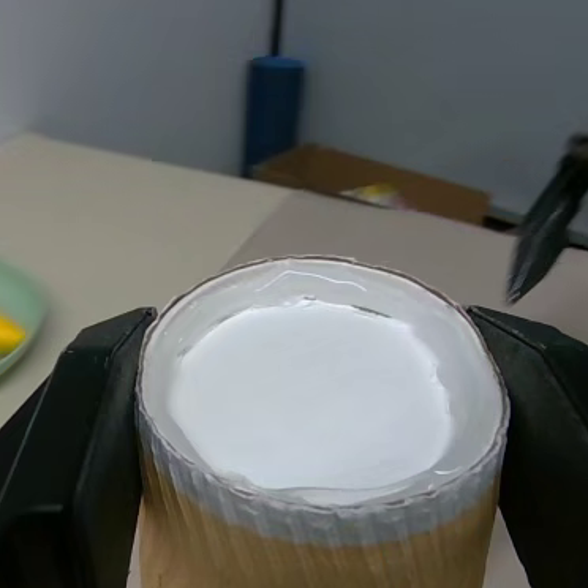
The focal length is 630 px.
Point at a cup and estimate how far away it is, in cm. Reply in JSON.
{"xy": [316, 446], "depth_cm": 7.8}
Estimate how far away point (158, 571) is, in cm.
8.5
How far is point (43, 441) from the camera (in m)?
0.07
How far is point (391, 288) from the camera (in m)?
0.10
